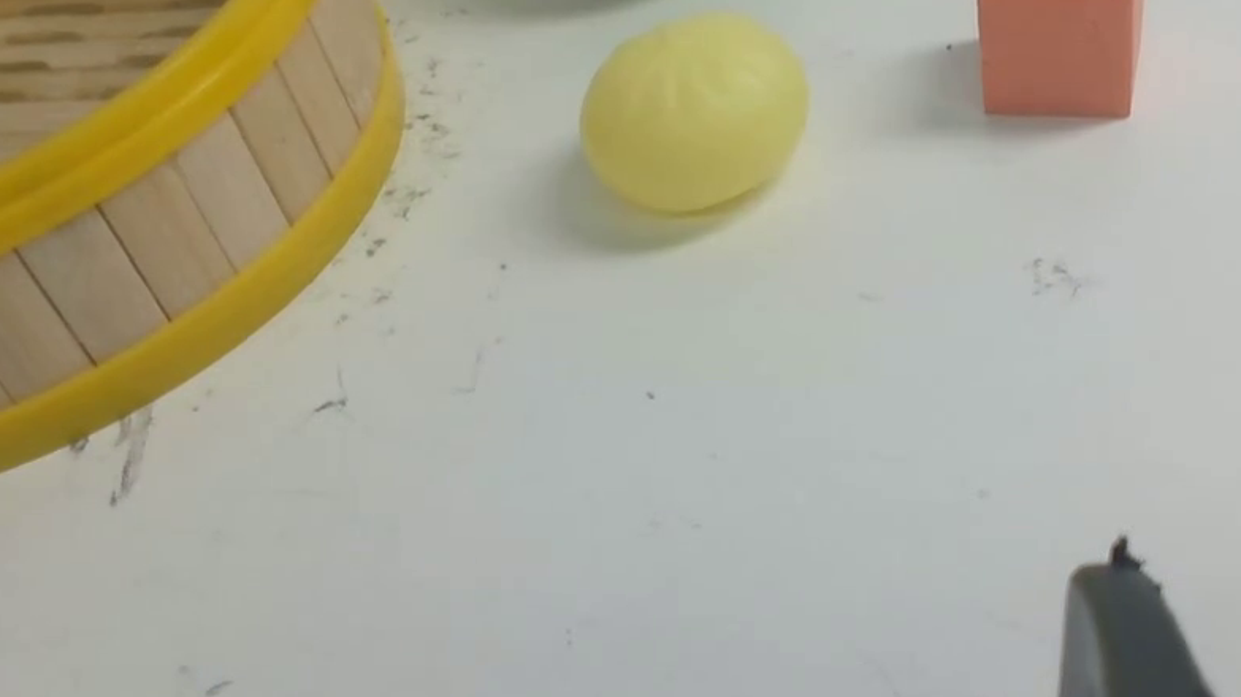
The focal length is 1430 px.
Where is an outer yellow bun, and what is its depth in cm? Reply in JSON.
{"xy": [694, 113], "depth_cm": 30.9}
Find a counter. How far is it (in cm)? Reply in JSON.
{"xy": [774, 411], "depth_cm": 28.5}
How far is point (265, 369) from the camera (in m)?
0.331
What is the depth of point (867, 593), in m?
0.250
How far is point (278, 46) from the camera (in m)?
0.319
